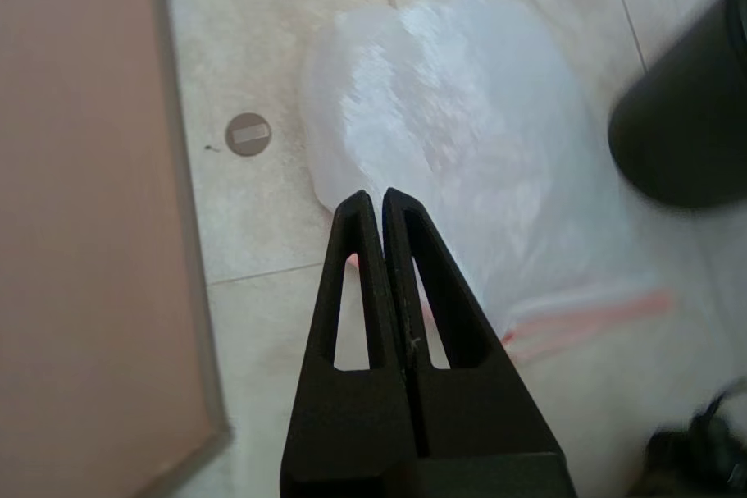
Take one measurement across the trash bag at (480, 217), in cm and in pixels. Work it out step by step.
Actual span ≈ 38.2 cm
Opposite edges: (400, 9), (526, 335)
Apparent span = √((526 − 400)² + (335 − 9)²) = 350 px
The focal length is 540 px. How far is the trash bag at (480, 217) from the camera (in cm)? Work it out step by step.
Depth = focal length × actual span ÷ apparent span = 540 × 38.2 ÷ 350 = 58.9 cm
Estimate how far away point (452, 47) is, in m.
0.547
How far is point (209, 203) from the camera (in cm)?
68.4
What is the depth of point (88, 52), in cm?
47.3
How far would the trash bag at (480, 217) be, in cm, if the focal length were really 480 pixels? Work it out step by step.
Depth = focal length × actual span ÷ apparent span = 480 × 38.2 ÷ 350 = 52.4 cm
